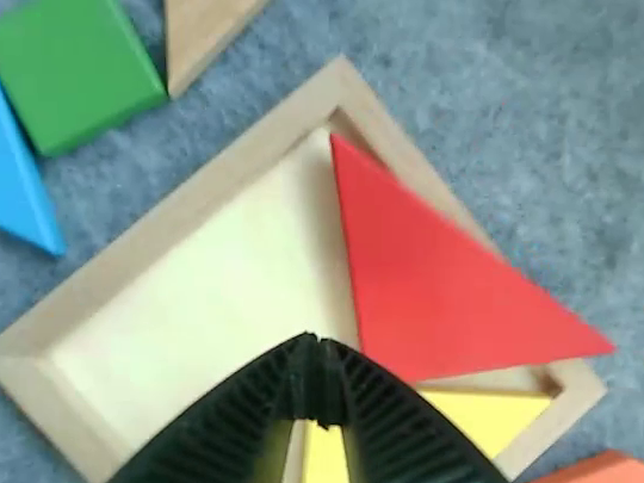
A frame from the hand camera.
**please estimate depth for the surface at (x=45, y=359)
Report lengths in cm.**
Approximately 14.5 centimeters.

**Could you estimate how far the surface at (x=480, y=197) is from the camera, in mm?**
About 156 millimeters.

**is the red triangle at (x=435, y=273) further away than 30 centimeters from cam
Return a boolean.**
False

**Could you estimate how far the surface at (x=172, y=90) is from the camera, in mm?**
Roughly 143 millimeters from the viewpoint.

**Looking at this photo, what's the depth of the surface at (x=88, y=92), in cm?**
14.2 centimeters, roughly.

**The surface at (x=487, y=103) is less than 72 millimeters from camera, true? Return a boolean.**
False

